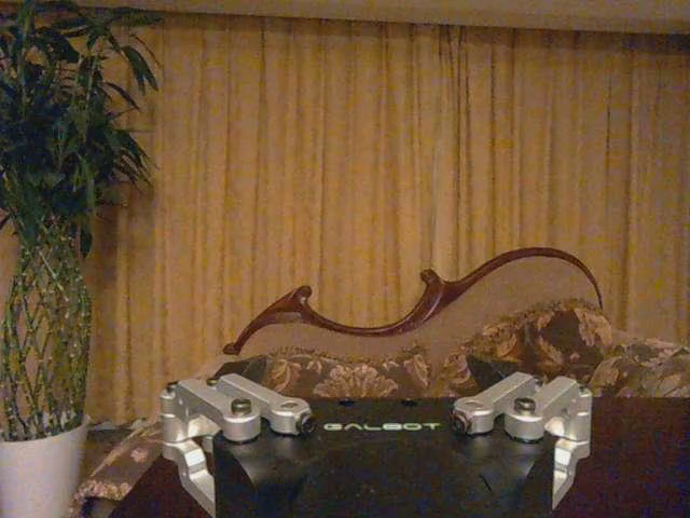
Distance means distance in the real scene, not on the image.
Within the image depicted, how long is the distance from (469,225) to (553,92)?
3.071ft

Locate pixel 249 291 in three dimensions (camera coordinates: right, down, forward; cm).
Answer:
(-54.9, 15.8, 240.1)

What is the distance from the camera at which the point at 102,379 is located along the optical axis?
2335mm

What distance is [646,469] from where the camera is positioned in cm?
48.8

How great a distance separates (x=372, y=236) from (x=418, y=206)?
31.3cm

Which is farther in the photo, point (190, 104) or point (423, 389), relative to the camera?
point (190, 104)

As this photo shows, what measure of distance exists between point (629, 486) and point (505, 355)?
4.027 feet

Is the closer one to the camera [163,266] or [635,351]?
[635,351]

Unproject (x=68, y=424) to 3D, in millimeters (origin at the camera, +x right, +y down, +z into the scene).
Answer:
(-1151, 665, 1739)

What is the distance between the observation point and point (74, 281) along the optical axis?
5.738 ft

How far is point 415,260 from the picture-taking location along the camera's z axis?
2415 millimetres

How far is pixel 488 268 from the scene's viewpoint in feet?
6.30

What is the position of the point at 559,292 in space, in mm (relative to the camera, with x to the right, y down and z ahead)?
(938, 129, 1870)

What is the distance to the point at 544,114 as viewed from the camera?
2.47 m

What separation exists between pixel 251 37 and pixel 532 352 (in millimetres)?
2150

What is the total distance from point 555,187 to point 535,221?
0.24m

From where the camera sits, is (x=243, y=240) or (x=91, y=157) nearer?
(x=91, y=157)

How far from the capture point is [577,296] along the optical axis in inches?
74.29

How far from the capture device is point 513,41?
96.81 inches

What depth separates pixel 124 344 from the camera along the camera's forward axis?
2330 millimetres

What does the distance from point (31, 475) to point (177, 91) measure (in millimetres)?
1919
